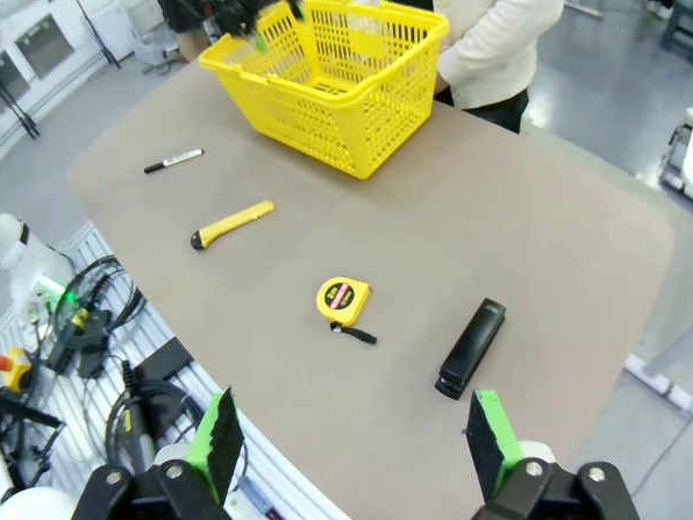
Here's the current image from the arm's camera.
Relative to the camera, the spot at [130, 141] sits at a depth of 0.884 meters.
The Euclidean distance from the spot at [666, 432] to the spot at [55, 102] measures 5.128 meters.
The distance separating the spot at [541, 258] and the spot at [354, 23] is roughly 0.504 meters.
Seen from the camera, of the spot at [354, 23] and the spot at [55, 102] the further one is the spot at [55, 102].
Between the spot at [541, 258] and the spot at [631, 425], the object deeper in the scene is the spot at [631, 425].
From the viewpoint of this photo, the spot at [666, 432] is 1.071 meters away.
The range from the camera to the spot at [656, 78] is 1.962 meters.
